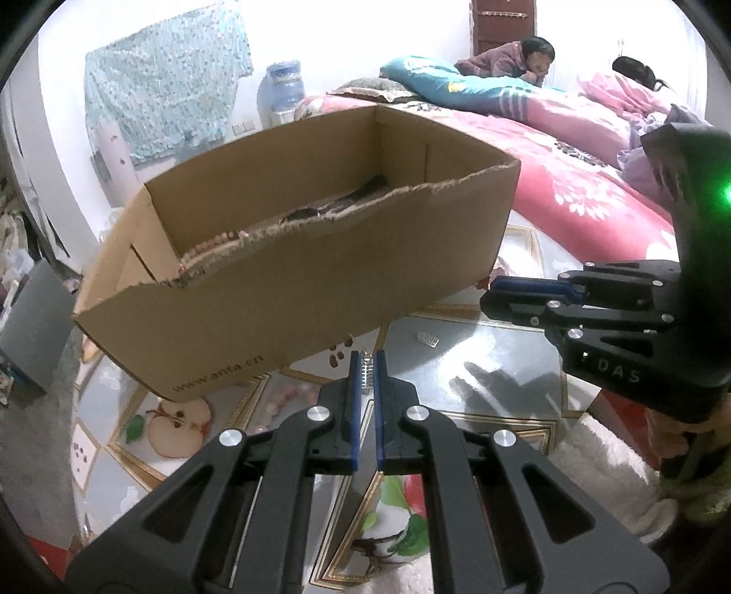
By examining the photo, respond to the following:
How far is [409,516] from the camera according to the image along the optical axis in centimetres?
12.1

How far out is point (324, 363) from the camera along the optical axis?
7.70 inches

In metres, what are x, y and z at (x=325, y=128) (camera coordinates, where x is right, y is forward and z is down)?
(-0.049, 0.285, -0.189)

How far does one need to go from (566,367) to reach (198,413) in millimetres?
231

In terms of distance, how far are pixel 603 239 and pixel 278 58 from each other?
7.545 ft

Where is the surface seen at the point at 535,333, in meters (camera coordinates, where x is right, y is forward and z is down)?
(0.135, 0.196, 0.034)

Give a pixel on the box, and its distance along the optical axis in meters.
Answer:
(292, 273), 0.139 meters

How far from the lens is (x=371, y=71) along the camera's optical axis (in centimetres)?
186.2

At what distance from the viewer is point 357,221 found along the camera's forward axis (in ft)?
0.442

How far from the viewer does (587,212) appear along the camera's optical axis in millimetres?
259

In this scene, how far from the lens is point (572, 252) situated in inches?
10.48

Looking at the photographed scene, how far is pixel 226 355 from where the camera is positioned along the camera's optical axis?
159mm

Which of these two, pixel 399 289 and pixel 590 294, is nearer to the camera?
pixel 590 294

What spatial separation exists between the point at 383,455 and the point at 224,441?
44 millimetres

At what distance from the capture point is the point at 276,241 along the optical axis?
4.81 inches

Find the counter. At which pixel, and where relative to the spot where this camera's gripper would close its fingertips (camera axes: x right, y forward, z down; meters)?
[494, 365], offset (0.091, 0.051, 0.019)

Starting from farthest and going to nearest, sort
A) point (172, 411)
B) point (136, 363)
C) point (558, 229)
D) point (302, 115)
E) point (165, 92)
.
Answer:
1. point (165, 92)
2. point (302, 115)
3. point (558, 229)
4. point (172, 411)
5. point (136, 363)

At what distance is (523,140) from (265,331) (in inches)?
22.27

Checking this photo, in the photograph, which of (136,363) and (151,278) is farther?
(151,278)

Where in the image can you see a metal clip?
[365,373]
